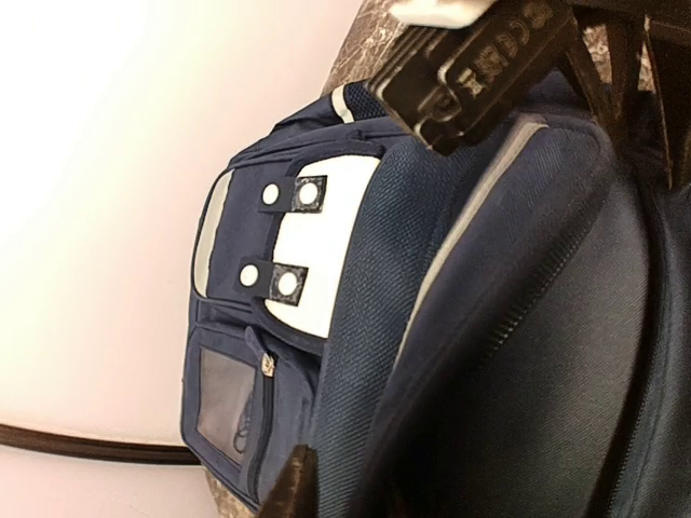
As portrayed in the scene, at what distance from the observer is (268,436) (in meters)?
0.23

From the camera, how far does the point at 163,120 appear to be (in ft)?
1.44

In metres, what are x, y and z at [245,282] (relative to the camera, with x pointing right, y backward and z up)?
(-0.063, -0.251, -0.015)

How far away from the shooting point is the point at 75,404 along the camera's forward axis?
1.632ft

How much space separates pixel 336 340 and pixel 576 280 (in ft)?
0.35

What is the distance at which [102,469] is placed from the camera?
1.662ft

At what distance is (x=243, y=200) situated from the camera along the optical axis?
0.28 metres

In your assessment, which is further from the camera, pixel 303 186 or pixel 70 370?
pixel 70 370

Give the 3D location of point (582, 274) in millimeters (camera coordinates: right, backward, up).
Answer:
(86, -109, -5)

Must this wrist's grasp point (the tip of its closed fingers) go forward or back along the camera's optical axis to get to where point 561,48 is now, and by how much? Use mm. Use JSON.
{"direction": "back", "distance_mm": 32}

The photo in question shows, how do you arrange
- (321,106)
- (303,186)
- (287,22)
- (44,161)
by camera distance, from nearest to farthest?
(303,186) < (321,106) < (44,161) < (287,22)

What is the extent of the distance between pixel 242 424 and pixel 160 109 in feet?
1.34

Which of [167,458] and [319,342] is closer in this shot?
[319,342]

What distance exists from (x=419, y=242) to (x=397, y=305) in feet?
0.10

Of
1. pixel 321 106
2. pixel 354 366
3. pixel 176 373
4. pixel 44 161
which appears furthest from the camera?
pixel 176 373

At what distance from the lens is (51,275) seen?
1.398 feet

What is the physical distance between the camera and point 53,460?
0.46m

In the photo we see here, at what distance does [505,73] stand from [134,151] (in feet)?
1.62

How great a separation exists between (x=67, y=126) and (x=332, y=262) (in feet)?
1.42

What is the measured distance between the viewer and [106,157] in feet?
1.37

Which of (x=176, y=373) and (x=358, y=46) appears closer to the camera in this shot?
(x=358, y=46)

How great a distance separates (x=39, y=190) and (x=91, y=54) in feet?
0.64

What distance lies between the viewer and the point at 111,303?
0.48m

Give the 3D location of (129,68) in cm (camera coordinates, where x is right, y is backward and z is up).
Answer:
(-27.4, -39.2, 25.4)

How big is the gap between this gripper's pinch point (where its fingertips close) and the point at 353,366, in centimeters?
7.1

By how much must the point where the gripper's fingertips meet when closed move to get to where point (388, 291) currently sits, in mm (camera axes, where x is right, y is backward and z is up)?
(20, -69, 40)

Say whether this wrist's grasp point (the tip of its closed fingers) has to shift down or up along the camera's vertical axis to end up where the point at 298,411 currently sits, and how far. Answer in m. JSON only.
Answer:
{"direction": "down", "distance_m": 0.036}
